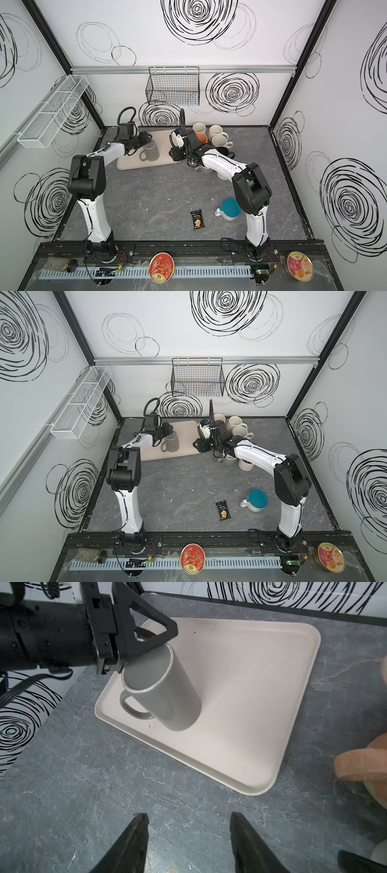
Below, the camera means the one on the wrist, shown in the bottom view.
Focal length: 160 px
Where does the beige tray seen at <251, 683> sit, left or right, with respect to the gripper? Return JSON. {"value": "right"}
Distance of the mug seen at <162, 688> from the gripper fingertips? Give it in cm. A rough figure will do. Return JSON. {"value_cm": 14}
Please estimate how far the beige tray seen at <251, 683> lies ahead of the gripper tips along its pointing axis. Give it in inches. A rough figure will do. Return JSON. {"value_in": 8}
